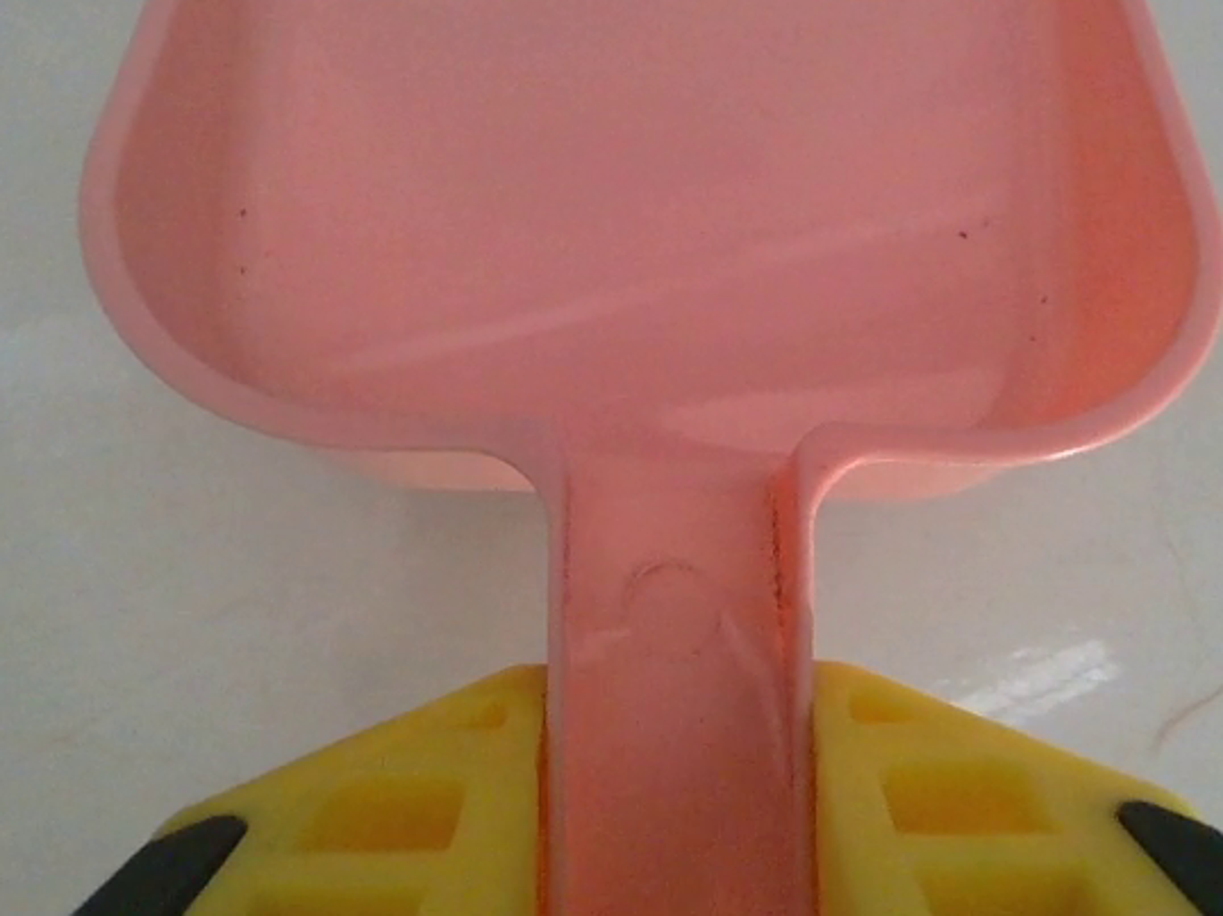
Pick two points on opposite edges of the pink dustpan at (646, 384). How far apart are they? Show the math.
True size ≈ 10.9 cm
Endpoints: (171, 384), (1183, 384)
Apparent size = 1183 - 171 = 1012 px
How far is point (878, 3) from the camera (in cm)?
15.1
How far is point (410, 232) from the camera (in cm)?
13.8
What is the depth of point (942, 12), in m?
0.151
